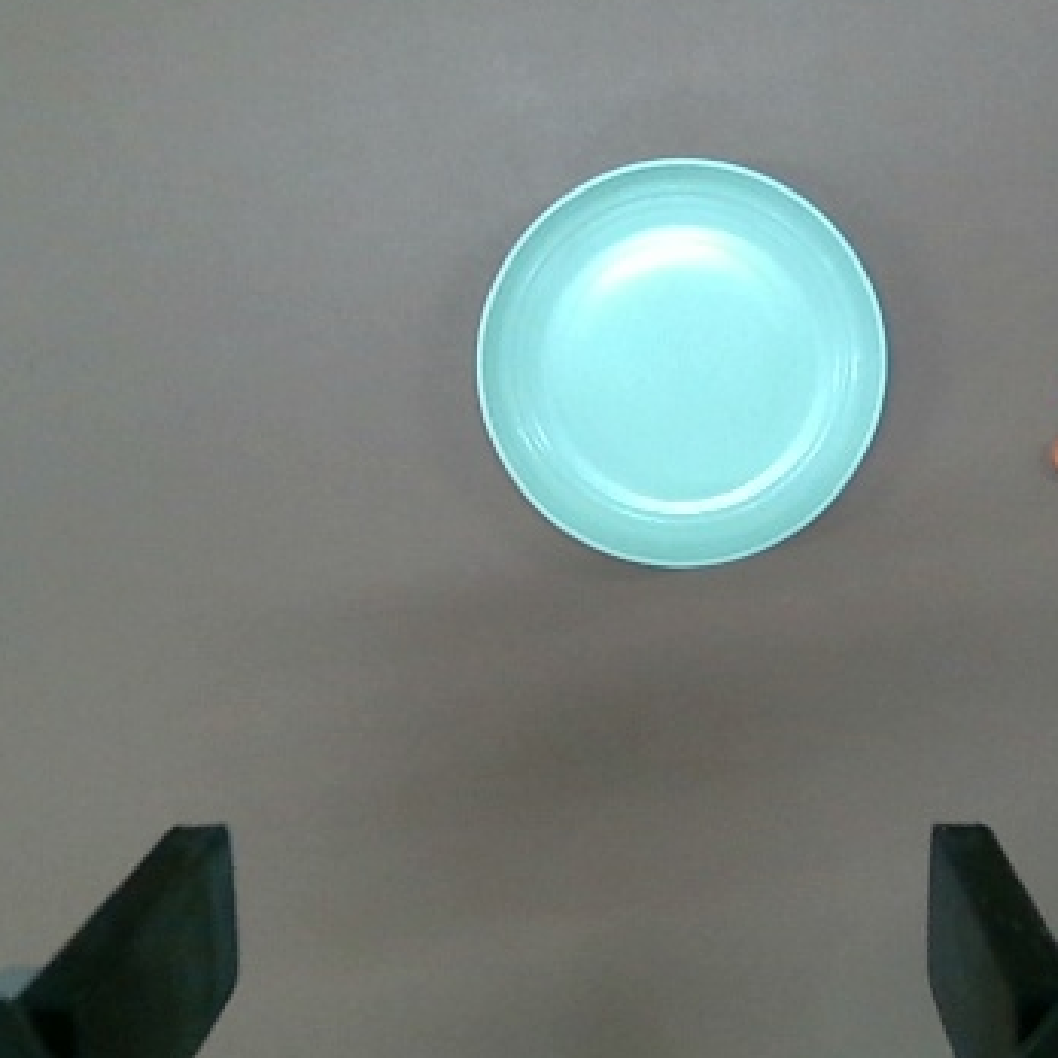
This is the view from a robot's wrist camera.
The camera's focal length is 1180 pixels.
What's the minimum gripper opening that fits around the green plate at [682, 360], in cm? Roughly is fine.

Close to 20 cm.

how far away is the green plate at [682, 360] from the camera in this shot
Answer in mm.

I'd estimate 588 mm.

